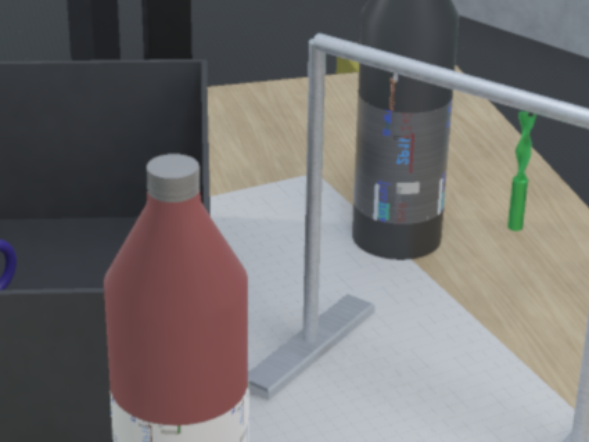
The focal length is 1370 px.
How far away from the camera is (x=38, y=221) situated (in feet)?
4.454

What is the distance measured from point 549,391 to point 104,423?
1.225 feet

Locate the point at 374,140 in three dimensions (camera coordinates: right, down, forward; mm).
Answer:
(74, -74, 1258)

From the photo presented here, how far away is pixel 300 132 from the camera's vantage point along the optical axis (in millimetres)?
1548

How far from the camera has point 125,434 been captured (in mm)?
862

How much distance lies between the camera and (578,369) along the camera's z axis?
1164 millimetres

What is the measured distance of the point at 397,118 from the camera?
123.6 centimetres

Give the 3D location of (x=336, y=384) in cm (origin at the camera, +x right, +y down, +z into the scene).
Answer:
(3.4, 13.5, 113.8)

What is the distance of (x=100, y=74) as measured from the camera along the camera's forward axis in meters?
1.288

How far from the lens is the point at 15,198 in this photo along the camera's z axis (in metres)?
1.348

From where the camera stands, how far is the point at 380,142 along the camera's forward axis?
1.255 metres
